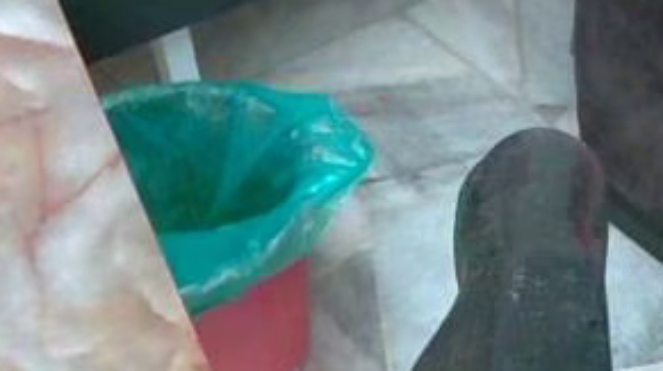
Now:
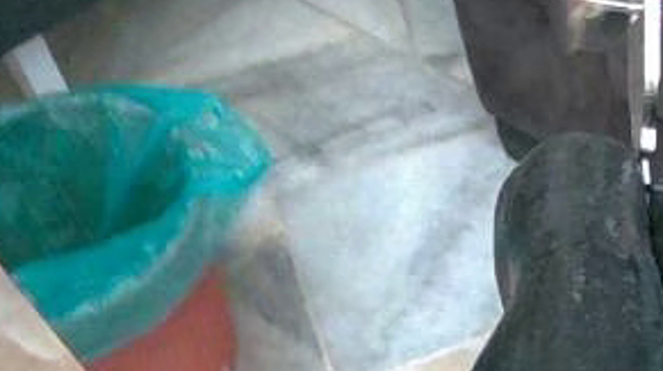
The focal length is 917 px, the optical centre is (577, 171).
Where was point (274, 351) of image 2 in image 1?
[343, 362]
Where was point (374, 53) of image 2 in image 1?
[487, 93]
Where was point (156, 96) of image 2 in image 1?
[281, 99]
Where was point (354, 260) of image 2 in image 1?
[434, 288]
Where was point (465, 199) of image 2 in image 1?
hidden
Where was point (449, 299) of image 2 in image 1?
hidden
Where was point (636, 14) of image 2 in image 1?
moved
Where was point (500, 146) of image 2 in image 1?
hidden
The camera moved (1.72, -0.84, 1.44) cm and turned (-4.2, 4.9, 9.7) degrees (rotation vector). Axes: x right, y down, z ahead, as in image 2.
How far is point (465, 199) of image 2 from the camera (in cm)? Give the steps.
Match in image 1: hidden, so can't triangulate
Estimated depth ≈ 110.3 cm
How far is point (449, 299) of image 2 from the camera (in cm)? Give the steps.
Match in image 1: hidden, so can't triangulate
Estimated depth ≈ 100.8 cm
